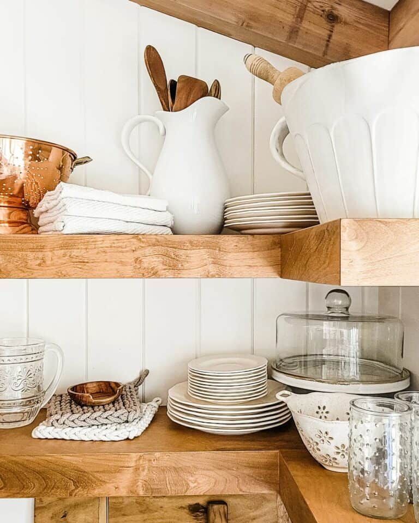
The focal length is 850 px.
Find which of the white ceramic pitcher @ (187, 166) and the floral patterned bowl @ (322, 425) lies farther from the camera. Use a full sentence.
When the white ceramic pitcher @ (187, 166) and the floral patterned bowl @ (322, 425) are compared by camera distance, the farther is the white ceramic pitcher.
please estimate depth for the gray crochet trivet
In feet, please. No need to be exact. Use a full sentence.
The estimated depth of the gray crochet trivet from the camera is 6 ft.
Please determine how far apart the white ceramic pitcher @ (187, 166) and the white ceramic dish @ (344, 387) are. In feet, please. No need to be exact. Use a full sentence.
The 3D distance between the white ceramic pitcher @ (187, 166) and the white ceramic dish @ (344, 387) comes to 2 ft.
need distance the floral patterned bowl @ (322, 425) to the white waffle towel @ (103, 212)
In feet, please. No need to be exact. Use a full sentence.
The distance from the floral patterned bowl @ (322, 425) to the white waffle towel @ (103, 212) is 2 ft.
